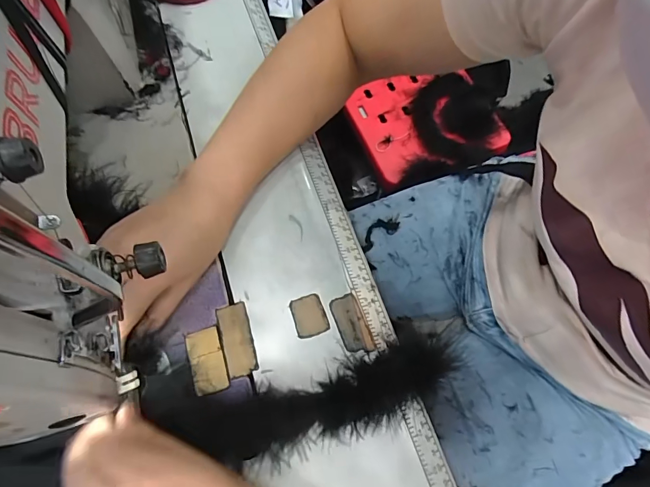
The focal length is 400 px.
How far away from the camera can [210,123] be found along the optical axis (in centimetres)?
39.0

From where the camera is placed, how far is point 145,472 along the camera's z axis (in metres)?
0.215

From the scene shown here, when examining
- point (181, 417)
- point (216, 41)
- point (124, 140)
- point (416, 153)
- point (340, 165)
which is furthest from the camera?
point (340, 165)

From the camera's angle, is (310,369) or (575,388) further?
(575,388)

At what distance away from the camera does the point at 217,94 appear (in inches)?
15.65

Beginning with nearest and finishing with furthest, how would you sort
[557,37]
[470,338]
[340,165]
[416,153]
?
[557,37]
[470,338]
[416,153]
[340,165]

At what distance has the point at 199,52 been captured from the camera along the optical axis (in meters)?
0.418

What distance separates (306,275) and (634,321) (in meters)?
0.221

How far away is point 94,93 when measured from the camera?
37.0cm

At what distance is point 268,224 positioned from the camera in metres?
0.344

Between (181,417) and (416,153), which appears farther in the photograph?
(416,153)

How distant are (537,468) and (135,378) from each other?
361mm

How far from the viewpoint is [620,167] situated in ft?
0.734

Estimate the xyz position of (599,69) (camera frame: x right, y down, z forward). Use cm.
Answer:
(14.8, -9.4, 21.7)

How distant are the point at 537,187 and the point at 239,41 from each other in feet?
1.098

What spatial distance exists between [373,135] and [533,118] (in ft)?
2.630

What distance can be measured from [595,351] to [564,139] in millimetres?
229

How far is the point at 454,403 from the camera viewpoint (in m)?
0.398

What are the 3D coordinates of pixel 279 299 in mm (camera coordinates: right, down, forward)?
(-36, 45, 319)

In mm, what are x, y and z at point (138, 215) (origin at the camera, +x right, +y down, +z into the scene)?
(-138, -21, 298)

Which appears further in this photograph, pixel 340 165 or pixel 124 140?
pixel 340 165

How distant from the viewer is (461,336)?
49.4 centimetres

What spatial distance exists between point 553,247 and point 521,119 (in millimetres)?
1167
